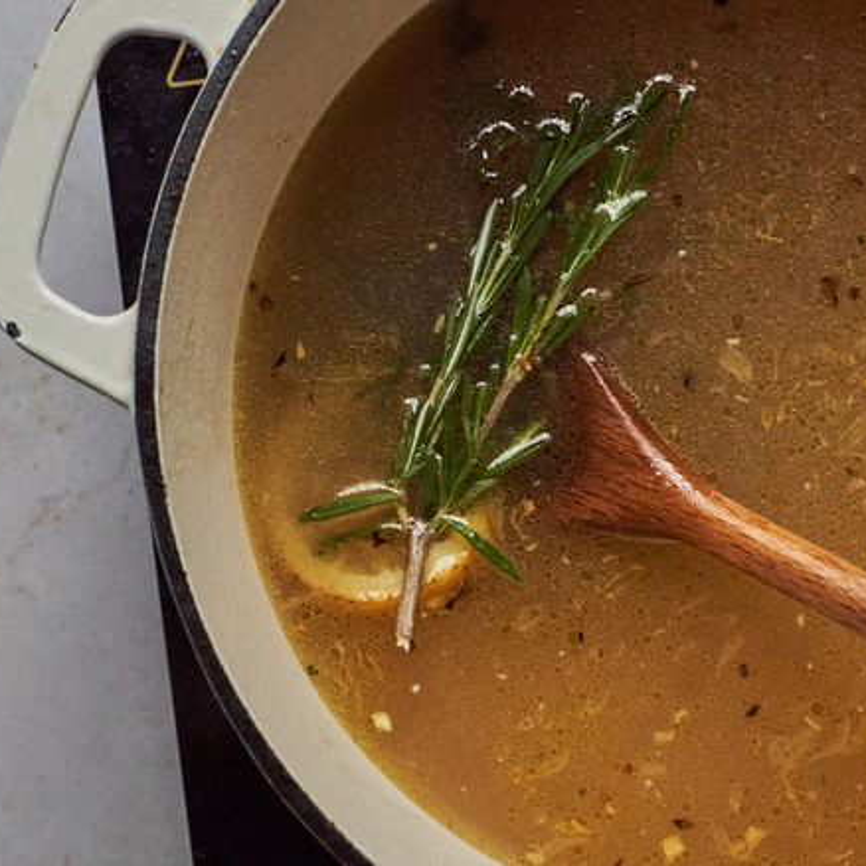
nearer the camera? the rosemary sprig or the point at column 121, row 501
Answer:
the rosemary sprig
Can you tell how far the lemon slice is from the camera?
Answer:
46.4 cm
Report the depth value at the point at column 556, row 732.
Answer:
46.3 cm
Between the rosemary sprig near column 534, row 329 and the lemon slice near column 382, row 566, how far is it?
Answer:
7.1 cm
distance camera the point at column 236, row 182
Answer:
45.4 cm
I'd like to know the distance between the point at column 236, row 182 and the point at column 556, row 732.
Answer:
15.7 cm
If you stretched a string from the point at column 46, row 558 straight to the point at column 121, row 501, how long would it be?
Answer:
2.7 cm
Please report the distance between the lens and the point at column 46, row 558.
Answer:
52.2 cm
